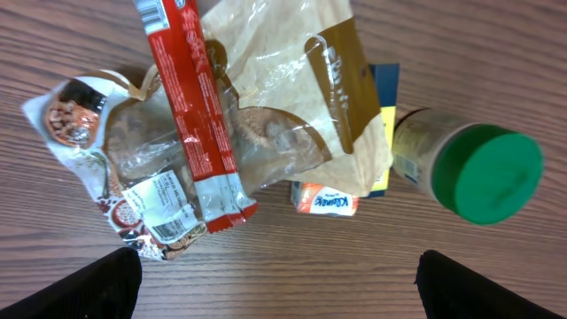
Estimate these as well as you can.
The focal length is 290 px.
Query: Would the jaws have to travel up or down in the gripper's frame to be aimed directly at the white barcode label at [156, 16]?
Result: Up.
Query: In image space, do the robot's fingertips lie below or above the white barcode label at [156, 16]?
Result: Below.
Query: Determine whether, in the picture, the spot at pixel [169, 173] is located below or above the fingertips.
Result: Above.
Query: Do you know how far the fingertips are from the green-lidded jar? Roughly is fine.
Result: 147 mm.
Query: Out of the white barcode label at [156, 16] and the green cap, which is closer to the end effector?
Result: The white barcode label.
